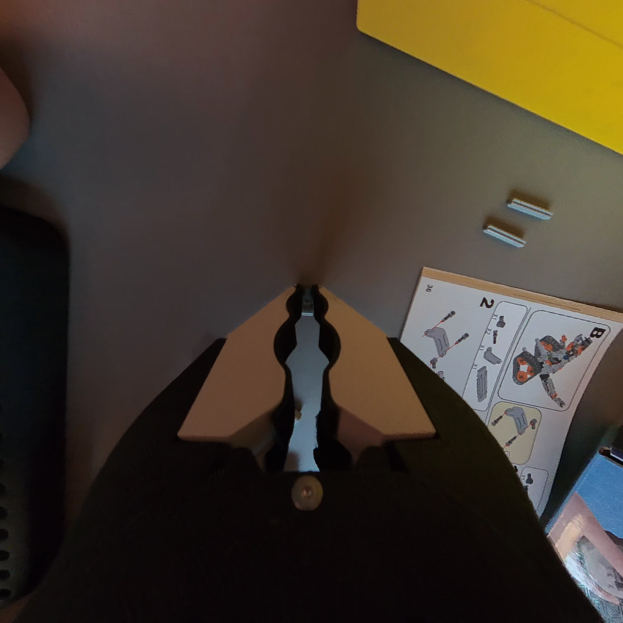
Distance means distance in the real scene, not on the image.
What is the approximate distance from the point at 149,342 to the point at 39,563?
0.20 m

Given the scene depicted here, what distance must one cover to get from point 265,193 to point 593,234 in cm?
18.1

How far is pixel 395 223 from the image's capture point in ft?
0.47

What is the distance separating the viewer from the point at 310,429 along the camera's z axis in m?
0.18

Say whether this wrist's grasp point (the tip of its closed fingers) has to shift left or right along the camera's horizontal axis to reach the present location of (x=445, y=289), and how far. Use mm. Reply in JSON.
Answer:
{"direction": "right", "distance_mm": 80}

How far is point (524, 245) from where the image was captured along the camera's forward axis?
146 mm

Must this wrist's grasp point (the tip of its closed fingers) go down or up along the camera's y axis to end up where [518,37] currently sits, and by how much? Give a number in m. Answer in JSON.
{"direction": "up", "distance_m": 0.082}

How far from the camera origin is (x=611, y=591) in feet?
0.45

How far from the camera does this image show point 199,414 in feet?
0.23

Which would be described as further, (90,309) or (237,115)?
(90,309)

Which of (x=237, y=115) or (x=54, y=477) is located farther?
(x=54, y=477)

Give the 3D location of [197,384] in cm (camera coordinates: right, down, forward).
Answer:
(-3.4, 2.2, 7.8)

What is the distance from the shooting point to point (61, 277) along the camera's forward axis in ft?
0.49

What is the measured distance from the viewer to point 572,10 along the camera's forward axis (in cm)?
7.6

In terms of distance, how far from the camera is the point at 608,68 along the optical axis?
89 millimetres

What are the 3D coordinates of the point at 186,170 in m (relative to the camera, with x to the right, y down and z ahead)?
(-0.066, -0.074, 0.138)

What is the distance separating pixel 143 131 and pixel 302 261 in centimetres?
10.4

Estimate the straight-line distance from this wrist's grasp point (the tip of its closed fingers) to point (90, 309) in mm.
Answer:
134

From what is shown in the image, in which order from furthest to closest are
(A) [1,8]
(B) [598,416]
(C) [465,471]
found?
1. (B) [598,416]
2. (A) [1,8]
3. (C) [465,471]

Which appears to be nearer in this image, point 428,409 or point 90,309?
point 428,409

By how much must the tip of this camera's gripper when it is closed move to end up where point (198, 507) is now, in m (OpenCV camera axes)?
(-0.019, 0.049, -0.105)

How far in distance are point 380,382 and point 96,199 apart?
173mm

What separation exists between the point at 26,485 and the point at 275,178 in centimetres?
25.6

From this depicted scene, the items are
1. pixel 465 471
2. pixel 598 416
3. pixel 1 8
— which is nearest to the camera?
pixel 465 471

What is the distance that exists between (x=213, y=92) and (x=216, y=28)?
25 millimetres

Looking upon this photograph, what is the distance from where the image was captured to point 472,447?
6.2 cm

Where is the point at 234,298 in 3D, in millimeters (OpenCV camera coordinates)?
(-47, -8, 157)
